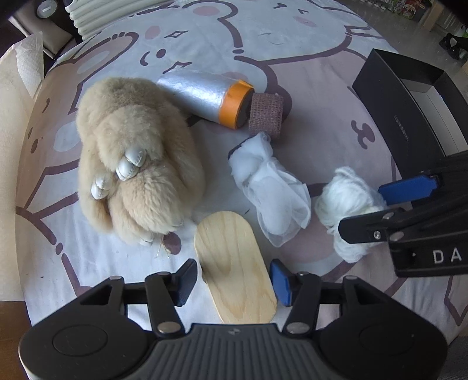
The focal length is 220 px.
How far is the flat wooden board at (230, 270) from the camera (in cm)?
14.7
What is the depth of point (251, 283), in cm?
13.8
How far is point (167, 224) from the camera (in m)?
0.143
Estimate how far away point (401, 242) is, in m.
0.076
